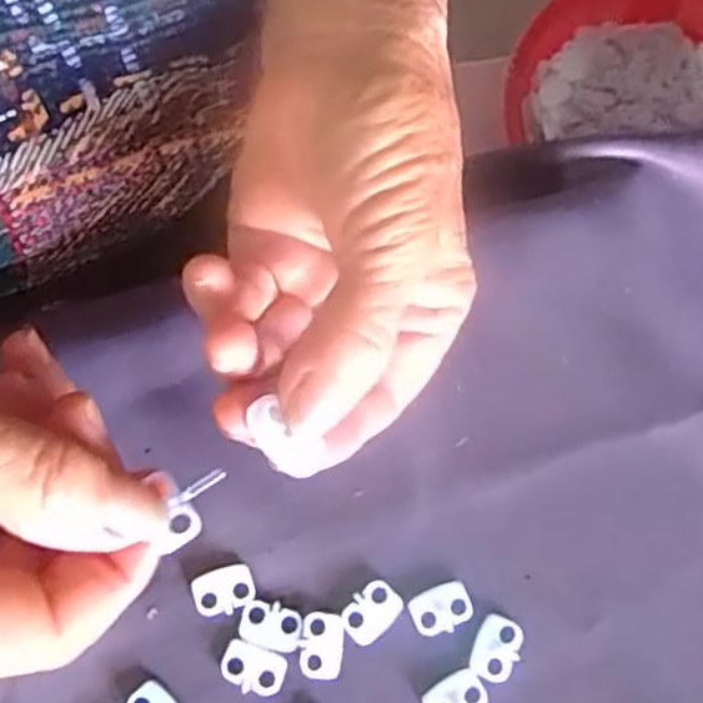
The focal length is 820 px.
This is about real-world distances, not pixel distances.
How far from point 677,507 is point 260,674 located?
14.1cm

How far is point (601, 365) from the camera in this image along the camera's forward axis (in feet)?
0.919

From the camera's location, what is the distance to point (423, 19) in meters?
0.217

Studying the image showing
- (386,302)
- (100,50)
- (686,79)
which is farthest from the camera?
(686,79)

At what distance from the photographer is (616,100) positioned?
60.4cm

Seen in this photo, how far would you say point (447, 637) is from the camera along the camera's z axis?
25.1 cm

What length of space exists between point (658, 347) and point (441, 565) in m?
0.103

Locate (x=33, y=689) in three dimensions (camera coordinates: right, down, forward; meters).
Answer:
(-0.094, 0.100, 0.232)

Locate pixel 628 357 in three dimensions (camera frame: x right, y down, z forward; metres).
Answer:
(0.091, 0.002, 0.282)

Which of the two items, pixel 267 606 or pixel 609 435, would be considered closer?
pixel 267 606

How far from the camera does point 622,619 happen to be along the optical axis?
25.8cm

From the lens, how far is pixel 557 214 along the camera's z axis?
0.952ft

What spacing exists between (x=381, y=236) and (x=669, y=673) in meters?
0.163

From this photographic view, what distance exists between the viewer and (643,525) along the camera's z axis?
267 millimetres

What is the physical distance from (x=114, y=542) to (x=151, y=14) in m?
0.149

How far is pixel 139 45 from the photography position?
0.794 feet

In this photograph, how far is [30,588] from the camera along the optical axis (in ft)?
0.552

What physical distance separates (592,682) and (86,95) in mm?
238

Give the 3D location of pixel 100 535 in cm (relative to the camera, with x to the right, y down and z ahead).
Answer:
(-5.4, 3.9, 17.1)

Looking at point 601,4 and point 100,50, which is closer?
point 100,50

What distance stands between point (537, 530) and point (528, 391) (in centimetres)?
4.5

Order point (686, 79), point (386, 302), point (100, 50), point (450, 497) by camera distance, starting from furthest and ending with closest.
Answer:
point (686, 79) > point (450, 497) > point (100, 50) > point (386, 302)

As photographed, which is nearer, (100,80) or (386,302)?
(386,302)
